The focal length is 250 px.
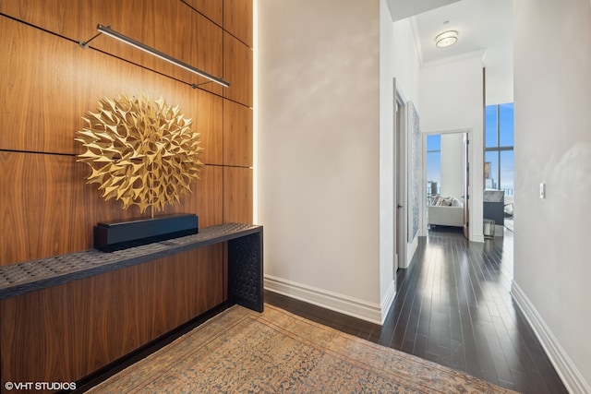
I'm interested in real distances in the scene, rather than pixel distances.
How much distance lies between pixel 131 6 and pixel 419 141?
533 cm

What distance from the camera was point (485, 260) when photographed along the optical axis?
4055 millimetres

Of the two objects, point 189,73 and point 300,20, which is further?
point 300,20

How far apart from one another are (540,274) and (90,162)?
3.48 metres

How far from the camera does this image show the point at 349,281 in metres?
2.46

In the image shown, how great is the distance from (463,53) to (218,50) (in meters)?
5.74

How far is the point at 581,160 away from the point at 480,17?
4.36 metres

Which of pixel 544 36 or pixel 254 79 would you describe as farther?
pixel 254 79

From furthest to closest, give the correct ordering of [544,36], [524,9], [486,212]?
[486,212], [524,9], [544,36]

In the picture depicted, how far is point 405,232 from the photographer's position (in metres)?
3.64

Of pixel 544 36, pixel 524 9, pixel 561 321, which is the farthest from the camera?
pixel 524 9

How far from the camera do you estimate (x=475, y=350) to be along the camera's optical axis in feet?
6.22

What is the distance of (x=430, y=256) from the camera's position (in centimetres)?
431

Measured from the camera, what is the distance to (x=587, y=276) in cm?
142

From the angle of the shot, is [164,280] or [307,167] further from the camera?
[307,167]

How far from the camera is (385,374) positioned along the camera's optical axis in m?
1.66

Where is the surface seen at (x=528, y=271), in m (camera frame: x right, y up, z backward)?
(2.20, -0.71, -2.38)

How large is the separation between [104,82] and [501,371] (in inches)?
130

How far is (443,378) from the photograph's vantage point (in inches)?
63.5

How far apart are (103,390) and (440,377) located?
2107mm

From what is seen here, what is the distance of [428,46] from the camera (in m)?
5.36

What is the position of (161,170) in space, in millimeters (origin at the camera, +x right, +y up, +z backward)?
(-1019, 203, -1910)

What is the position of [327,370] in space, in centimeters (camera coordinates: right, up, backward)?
(21, -117, -170)
